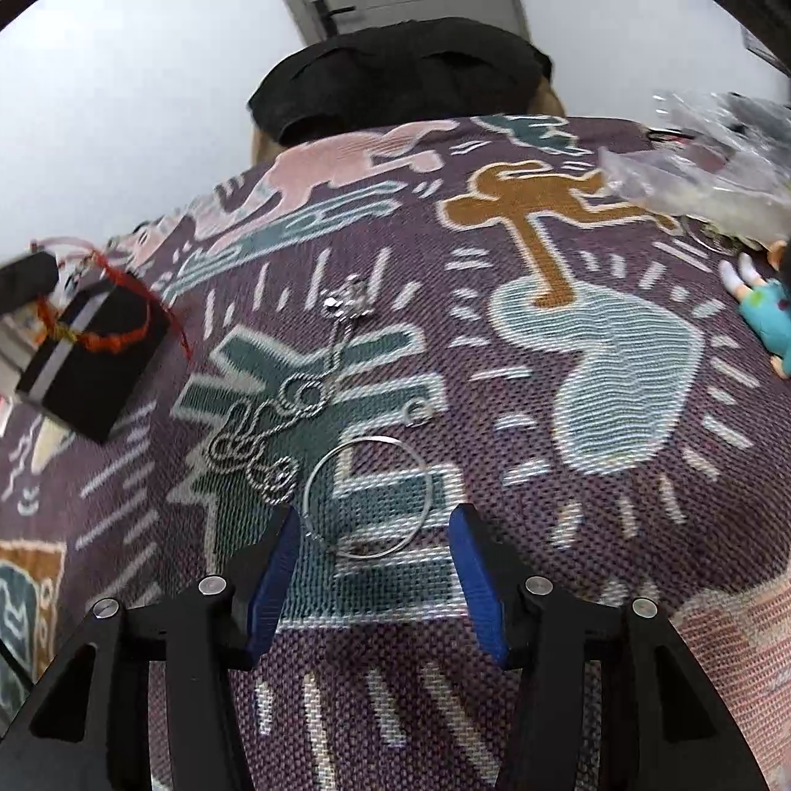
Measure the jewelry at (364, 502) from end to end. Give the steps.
True size ≈ 5.1 cm
Edge pixels: (332, 551), (404, 443)
Size in the image = √((404 - 332)² + (551 - 443)²) = 130 px
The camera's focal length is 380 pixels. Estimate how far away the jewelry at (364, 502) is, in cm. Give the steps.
Depth = focal length · true size / size in the image = 380 · 5.1 / 130 = 14.9 cm
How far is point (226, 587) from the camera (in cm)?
7.2
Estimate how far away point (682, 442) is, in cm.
11.0
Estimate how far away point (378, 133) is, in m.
0.31
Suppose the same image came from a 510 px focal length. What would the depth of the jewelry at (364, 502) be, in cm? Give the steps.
Depth = focal length · true size / size in the image = 510 · 5.1 / 130 = 20.0 cm
